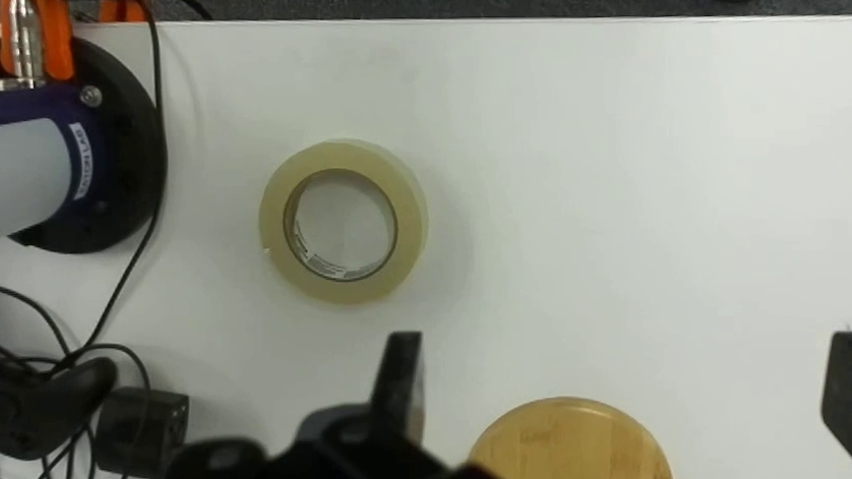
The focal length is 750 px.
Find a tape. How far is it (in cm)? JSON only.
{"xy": [336, 283], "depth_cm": 52.6}
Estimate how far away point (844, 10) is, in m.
1.142
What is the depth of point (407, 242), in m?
0.509
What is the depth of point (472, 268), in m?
0.539
